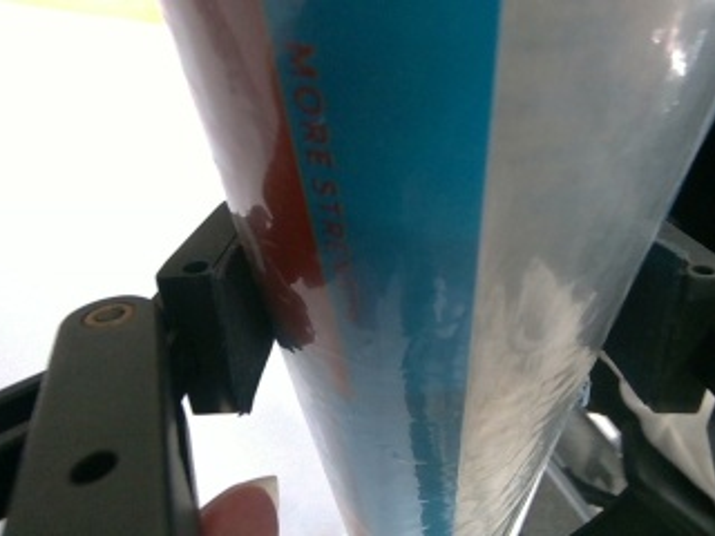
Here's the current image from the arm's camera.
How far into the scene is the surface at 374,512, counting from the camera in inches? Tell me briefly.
The estimated depth of the surface at 374,512 from the camera is 4.3 in.
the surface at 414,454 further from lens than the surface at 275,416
No.
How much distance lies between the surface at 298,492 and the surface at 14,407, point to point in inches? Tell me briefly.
As the crow flies, the surface at 298,492 to the surface at 14,407 is 8.9 in.
